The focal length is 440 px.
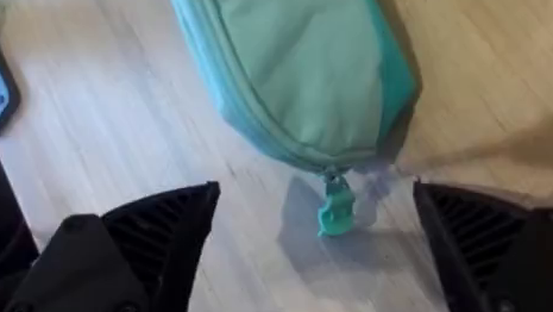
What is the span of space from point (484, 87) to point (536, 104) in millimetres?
24

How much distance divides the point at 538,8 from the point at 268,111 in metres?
0.129

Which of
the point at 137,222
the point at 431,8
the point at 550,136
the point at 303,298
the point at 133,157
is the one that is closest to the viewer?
the point at 137,222

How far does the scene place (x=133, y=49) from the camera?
0.328 metres

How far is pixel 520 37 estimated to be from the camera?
0.188 metres

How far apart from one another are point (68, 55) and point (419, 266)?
31.7 centimetres

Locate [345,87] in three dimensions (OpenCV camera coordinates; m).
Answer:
(0.029, -0.028, 0.178)

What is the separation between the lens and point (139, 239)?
0.482ft

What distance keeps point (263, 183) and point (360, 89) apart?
111 millimetres

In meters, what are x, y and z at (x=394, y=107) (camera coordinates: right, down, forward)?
(0.055, -0.023, 0.201)

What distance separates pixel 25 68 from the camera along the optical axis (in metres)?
0.406

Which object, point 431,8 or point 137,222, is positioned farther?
point 431,8

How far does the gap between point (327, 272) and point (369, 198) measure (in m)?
0.053

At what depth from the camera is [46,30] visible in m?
0.384

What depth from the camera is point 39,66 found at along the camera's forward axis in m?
0.394

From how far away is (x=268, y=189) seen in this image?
271mm

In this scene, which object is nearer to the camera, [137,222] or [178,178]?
[137,222]

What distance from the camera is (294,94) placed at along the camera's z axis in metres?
0.169

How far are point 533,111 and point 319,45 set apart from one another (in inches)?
4.04

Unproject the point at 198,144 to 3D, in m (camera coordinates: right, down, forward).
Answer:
(-0.053, -0.008, 0.300)

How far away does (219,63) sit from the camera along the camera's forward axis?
0.161 m

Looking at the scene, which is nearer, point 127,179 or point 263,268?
point 263,268

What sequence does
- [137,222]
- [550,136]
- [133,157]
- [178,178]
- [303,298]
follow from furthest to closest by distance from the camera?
[133,157]
[178,178]
[303,298]
[550,136]
[137,222]
